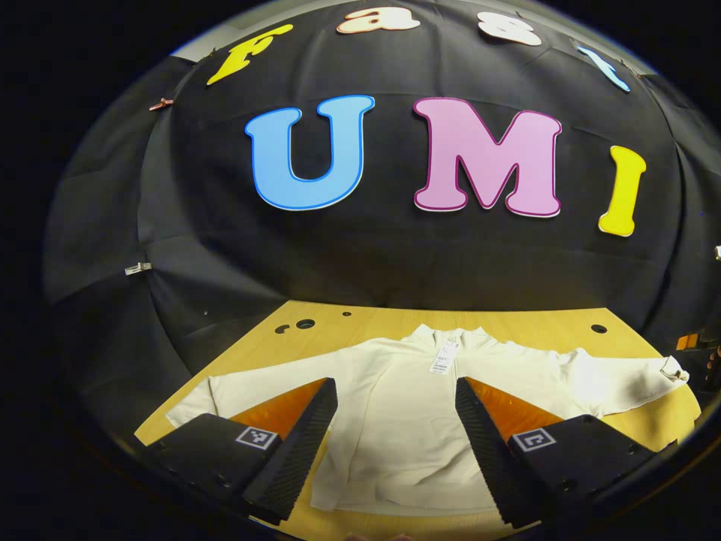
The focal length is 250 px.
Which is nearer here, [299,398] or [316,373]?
[299,398]

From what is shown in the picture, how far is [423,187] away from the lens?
473mm

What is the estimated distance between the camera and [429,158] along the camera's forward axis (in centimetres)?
43.4

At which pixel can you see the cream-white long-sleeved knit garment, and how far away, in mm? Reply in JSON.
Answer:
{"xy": [408, 421], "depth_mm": 297}

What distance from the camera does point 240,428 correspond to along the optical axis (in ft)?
0.24

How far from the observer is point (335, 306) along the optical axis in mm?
716

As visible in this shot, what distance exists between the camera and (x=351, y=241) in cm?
59.2

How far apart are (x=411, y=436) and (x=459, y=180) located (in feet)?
1.77

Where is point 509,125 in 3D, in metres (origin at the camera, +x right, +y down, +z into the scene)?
(0.297, -0.361, 0.348)

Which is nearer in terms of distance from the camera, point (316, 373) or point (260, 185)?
point (316, 373)

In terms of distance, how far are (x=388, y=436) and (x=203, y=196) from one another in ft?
2.71

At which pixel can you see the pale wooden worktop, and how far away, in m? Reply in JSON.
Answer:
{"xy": [520, 330], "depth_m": 0.493}

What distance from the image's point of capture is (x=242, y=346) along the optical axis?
1.756ft

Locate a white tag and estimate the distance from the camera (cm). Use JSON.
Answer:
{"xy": [443, 359], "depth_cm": 44.2}

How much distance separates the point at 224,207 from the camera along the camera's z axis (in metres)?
0.61

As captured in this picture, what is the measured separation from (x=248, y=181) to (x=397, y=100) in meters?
0.43

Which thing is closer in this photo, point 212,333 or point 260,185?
point 260,185

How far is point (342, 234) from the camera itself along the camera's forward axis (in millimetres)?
587

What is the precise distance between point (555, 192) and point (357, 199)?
0.47 meters

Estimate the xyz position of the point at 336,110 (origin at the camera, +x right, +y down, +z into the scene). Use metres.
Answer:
(-0.074, -0.408, 0.431)
